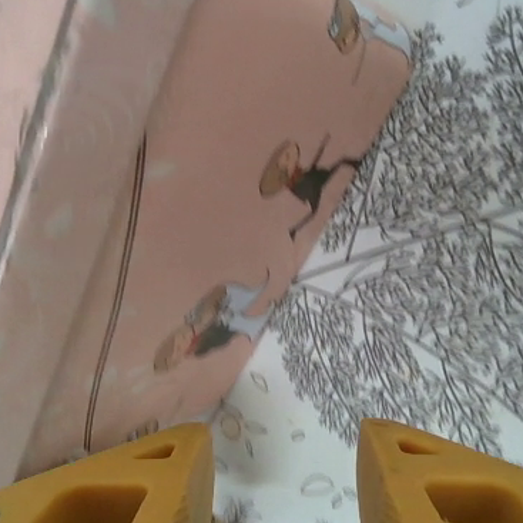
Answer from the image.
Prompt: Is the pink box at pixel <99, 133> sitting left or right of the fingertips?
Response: left

